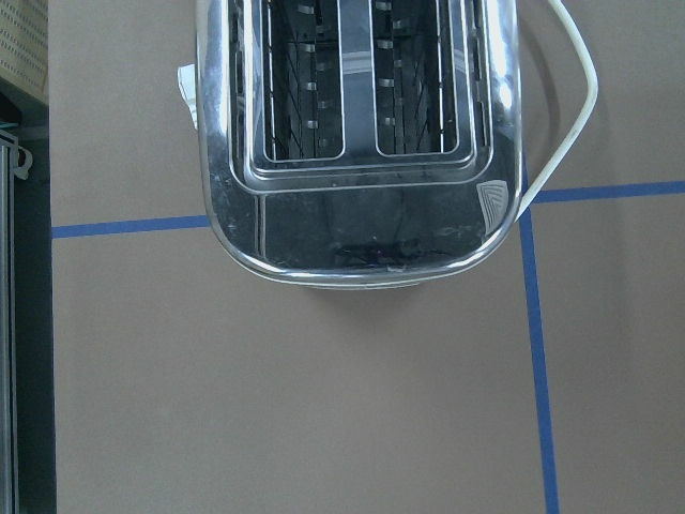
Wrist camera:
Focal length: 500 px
the depth at point (10, 48), in millimeters? Digits only.
Answer: 1154
What is the depth value of point (57, 456), in millimeters? Digits only.
Answer: 414
Does the gap between the lens and point (287, 280) exceed 510 mm? (yes/no)
Answer: no
Less than 710 mm from the camera: is that where point (91, 244) is? (yes/no)
Answer: yes
Estimate the distance from the camera to point (642, 296). Report lengths in millimeters. Digits only.
Answer: 396
Give me the direct distance from point (93, 371) to point (287, 280). Report lengths in millimeters. Digits only.
Answer: 272
